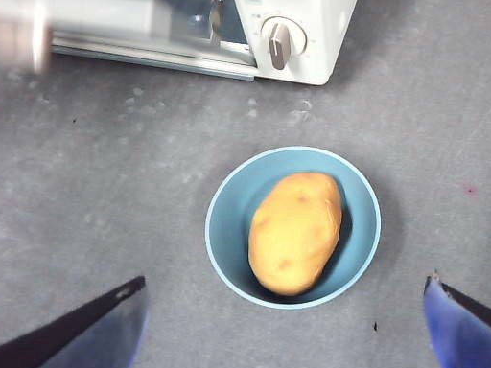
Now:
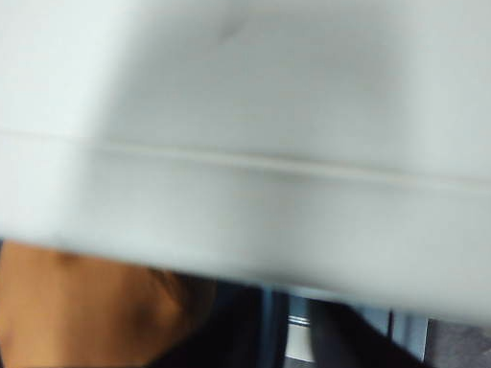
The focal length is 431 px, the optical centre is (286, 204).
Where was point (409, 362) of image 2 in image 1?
on the gripper
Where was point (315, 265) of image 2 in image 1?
out of view
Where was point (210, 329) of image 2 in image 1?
on the gripper
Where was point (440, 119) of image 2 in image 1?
out of view
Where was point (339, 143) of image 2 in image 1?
out of view
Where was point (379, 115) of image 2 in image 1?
out of view
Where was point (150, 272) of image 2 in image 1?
out of view
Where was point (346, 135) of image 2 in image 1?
out of view
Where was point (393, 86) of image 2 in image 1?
out of view
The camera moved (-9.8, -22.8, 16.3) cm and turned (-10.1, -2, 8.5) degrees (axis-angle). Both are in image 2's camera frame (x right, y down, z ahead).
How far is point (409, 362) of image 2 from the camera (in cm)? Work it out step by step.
In image 1: it moves with the camera, so can't triangulate
Depth by eye: about 8.1 cm
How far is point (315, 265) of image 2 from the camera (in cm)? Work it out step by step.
In image 1: out of view, so can't triangulate
Depth by eye: about 6.7 cm
